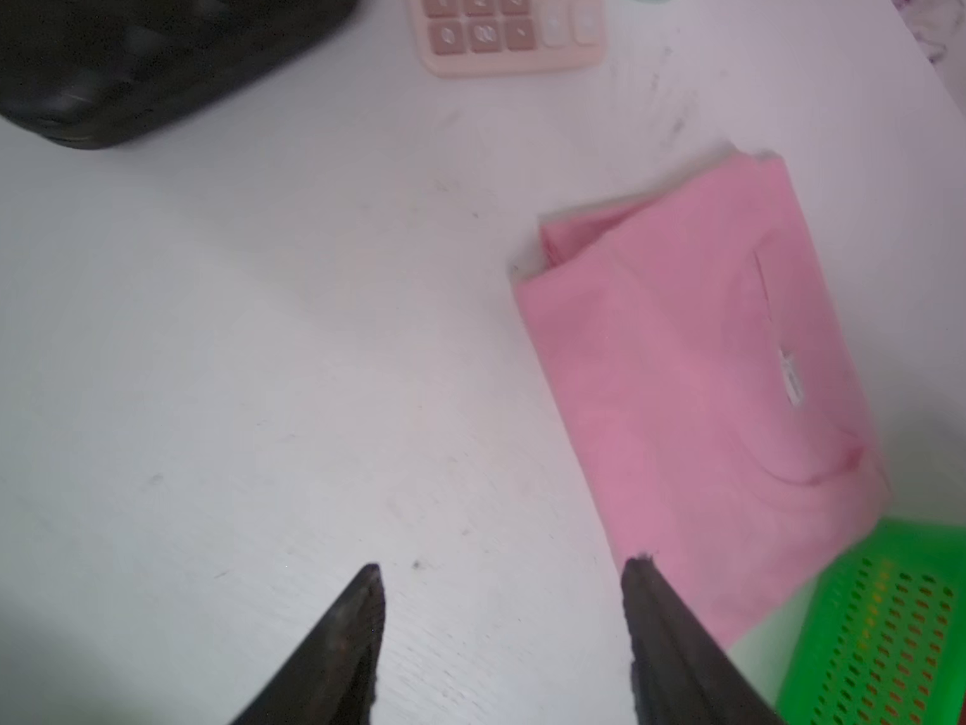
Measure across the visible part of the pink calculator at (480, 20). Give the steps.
Physical size ≈ 11.3 cm
Edge pixels: (412, 20), (603, 20)
Size in pixels = 603 - 412 = 191 px
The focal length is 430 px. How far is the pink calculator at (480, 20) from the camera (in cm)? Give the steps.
Distance from the camera = focal length * physical size / size in pixels = 430 * 11.3 / 191 = 25.4 cm
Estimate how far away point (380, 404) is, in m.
0.221
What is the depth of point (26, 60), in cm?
16.2
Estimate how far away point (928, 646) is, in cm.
23.0
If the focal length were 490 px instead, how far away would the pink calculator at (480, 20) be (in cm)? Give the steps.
Distance from the camera = focal length * physical size / size in pixels = 490 * 11.3 / 191 = 29.0 cm
